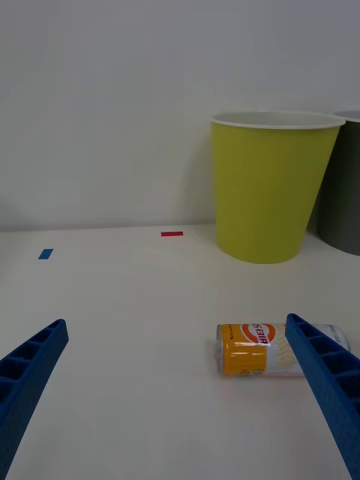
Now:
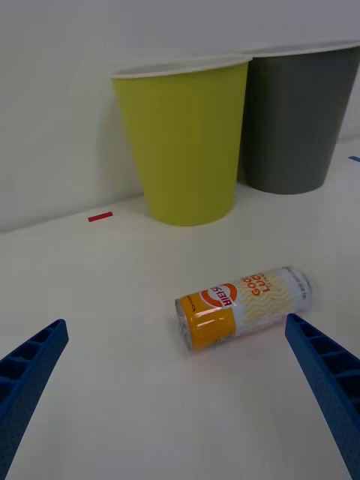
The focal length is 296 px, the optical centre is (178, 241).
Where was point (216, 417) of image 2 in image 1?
[226, 439]
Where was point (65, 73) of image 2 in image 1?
[174, 110]
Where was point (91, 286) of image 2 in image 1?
[149, 292]
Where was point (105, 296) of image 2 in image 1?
[159, 305]
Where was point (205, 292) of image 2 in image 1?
[246, 325]
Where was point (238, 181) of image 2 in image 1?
[307, 231]
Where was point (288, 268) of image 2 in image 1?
[332, 326]
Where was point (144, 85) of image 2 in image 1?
[237, 134]
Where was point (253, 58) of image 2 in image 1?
[346, 121]
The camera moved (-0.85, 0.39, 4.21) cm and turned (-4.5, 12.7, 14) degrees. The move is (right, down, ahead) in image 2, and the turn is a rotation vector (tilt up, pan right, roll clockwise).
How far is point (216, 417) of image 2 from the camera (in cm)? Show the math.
Match in image 1: (226, 439)
Lens distortion: small
Corrected for the turn = (226, 439) rotated by (4.5, -12.7, -14) degrees = (200, 394)
Parallax in y = 394 - 417 = -23 px
Pixels from centre = 394 - 241 = 153 px
Depth = (focal length · move down - pixels from centre · move ahead) / parallax = (296 · 0.39 - 153 · 4.21) / (-23) = (115.44 - 644.13) / (-23) = -528.69 / (-23) = 23.0 cm
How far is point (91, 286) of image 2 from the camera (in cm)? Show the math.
Match in image 1: (149, 292)
Lens distortion: small
Corrected for the turn = (149, 292) rotated by (4.5, -12.7, -14) degrees = (93, 284)
Parallax in x = 93 - 91 = 2 px, too small to triangulate
Depth ≈ 39.4 cm
